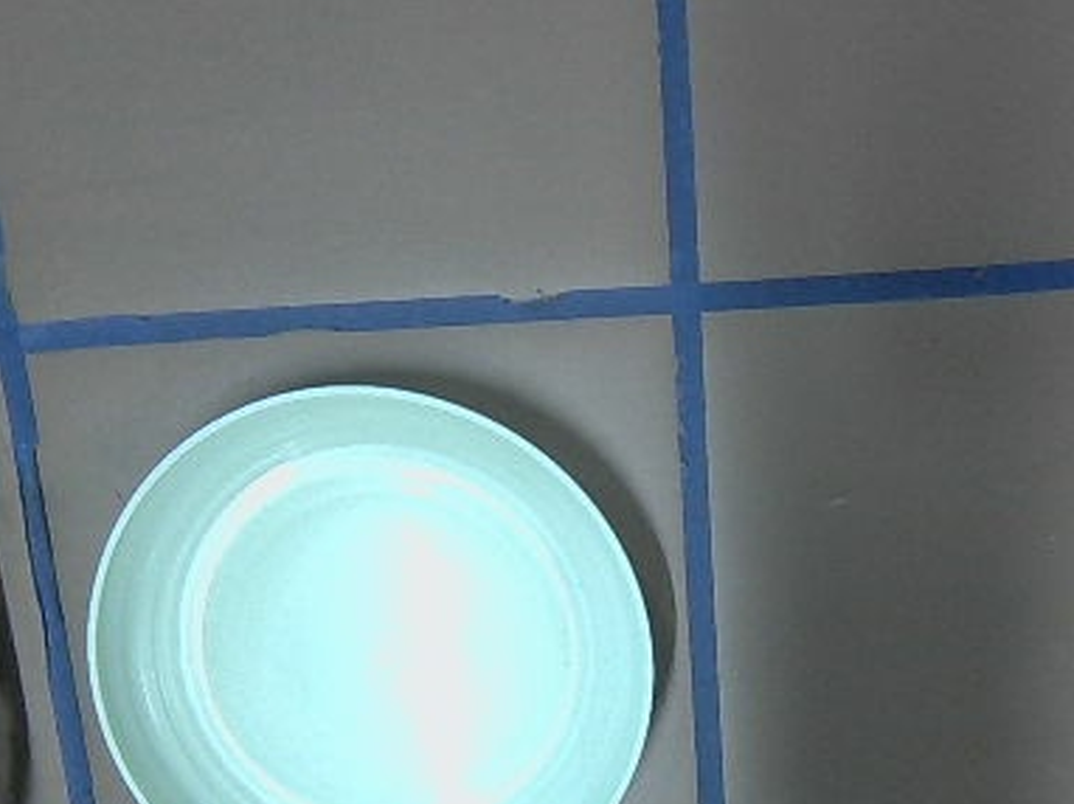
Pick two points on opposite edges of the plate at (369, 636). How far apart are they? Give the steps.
Physical size ≈ 19.7 cm
Opposite edges: (90, 617), (650, 693)
Size in the image = √((650 − 90)² + (693 − 617)²) = 565 px
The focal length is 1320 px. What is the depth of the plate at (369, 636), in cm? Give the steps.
Distance from the camera = focal length × physical size / size in the image = 1320 × 19.7 / 565 = 46.0 cm
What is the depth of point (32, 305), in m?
0.45
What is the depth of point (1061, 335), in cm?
44.7
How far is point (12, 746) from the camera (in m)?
0.49
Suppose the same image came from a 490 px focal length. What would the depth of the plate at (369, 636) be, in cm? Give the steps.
Distance from the camera = focal length × physical size / size in the image = 490 × 19.7 / 565 = 17.1 cm
